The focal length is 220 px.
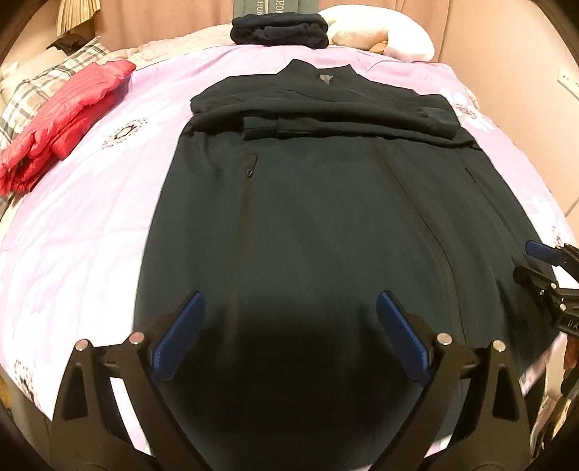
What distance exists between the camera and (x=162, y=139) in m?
0.31

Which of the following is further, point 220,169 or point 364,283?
point 220,169

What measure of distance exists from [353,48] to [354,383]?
0.94m

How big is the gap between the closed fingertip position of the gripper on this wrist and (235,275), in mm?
57

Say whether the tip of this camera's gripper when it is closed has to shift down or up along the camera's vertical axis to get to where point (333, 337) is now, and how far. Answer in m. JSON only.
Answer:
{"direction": "down", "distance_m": 0.039}

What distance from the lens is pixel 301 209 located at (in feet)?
0.68

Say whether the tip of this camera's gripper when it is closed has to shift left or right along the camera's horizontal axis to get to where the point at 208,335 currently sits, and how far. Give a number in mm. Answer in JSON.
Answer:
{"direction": "left", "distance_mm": 58}

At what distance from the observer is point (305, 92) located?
0.31 meters

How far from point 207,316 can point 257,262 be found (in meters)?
0.06

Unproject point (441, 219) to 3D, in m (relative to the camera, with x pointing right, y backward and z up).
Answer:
(0.164, -0.202, 0.012)

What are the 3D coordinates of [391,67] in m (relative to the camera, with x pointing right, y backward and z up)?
(0.337, -0.534, 0.541)

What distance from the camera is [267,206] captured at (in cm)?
20.9

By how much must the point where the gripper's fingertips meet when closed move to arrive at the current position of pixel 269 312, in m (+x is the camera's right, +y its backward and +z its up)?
(-0.015, -0.021, -0.023)

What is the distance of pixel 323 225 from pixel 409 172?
0.15 meters

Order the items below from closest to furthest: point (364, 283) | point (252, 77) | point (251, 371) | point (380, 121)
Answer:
point (251, 371)
point (364, 283)
point (380, 121)
point (252, 77)

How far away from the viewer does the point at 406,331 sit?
0.262 ft

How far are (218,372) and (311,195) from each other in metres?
0.17

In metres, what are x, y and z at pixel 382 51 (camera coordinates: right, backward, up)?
(0.325, -0.545, 0.630)

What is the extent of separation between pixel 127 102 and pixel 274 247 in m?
0.66

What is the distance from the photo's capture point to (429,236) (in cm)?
18.8

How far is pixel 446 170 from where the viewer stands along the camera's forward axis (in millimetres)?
259

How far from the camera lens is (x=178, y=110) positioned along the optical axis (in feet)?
1.23

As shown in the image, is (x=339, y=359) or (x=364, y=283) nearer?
(x=339, y=359)

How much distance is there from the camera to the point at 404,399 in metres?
0.11

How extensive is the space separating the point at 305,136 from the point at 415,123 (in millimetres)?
181

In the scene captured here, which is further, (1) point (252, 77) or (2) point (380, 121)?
(1) point (252, 77)

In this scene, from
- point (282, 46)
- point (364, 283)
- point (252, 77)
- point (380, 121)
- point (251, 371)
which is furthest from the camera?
point (282, 46)
